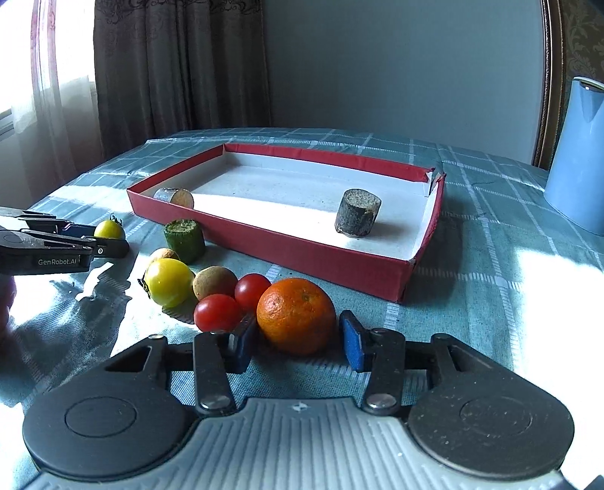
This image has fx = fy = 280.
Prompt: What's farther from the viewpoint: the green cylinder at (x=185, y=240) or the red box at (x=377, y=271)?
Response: green cylinder

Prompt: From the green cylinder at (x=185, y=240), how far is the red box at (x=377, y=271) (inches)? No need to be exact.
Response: 6

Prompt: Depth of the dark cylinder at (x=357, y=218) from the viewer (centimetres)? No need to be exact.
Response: 24

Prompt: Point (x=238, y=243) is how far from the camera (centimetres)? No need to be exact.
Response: 23

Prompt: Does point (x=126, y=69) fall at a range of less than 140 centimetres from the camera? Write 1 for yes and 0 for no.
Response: 1

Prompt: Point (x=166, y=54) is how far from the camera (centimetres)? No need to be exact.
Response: 75

